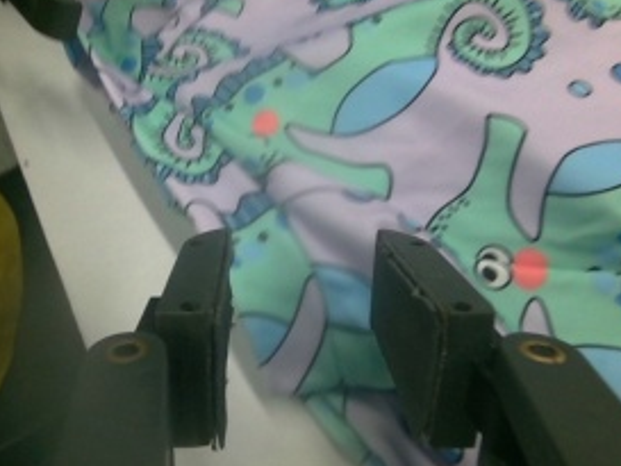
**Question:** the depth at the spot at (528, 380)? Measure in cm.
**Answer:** Around 6.3 cm

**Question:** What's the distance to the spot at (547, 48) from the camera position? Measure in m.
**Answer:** Around 0.165 m

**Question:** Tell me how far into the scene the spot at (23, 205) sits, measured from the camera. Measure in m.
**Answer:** Around 0.261 m

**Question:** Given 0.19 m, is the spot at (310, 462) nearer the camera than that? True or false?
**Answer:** True

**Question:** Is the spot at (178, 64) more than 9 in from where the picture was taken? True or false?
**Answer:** False

